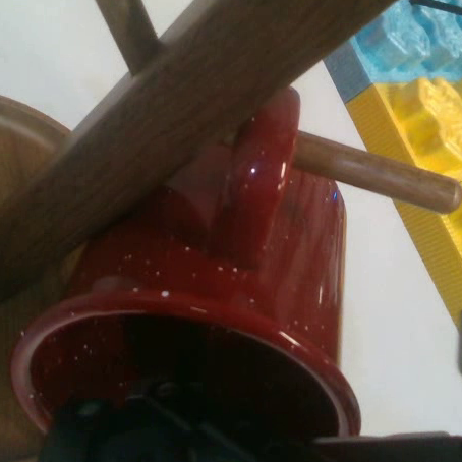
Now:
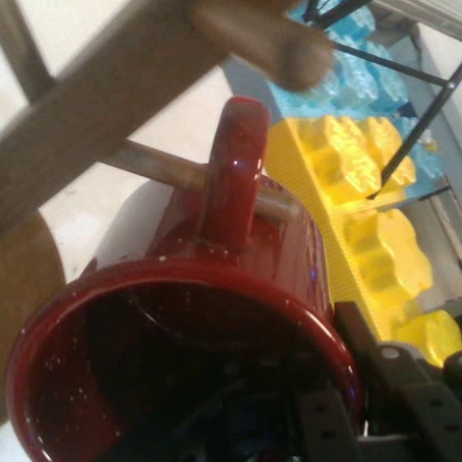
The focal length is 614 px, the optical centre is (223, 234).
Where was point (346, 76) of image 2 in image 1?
[438, 35]
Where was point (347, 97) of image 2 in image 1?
[439, 57]
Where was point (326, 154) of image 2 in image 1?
[421, 120]
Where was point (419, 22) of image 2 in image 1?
out of view
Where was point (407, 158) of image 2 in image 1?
out of view
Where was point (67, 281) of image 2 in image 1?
hidden
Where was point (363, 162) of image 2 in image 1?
out of view
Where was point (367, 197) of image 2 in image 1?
out of view
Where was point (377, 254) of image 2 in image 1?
out of view
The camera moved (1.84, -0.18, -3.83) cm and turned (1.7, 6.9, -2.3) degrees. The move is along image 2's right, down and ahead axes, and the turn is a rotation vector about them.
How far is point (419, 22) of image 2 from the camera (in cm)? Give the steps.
In image 1: out of view, so can't triangulate
Depth: about 144.3 cm
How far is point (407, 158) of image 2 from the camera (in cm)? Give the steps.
In image 1: out of view, so can't triangulate
Depth: about 106.1 cm
